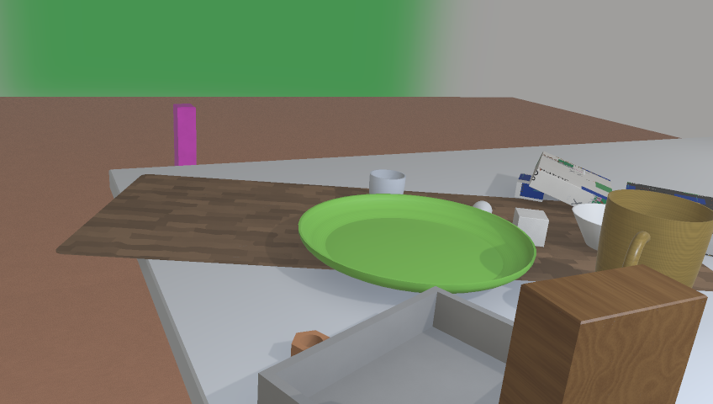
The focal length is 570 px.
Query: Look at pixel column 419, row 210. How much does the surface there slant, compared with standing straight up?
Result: 62 deg
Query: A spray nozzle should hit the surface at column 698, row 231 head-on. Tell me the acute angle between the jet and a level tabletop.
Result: 1 deg
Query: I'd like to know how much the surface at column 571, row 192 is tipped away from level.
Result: 90 deg
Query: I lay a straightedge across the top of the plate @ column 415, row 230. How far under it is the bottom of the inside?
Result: 21 millimeters
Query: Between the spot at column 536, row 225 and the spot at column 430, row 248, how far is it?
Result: 132 millimeters
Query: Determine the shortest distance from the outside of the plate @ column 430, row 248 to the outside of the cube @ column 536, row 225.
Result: 12 millimeters
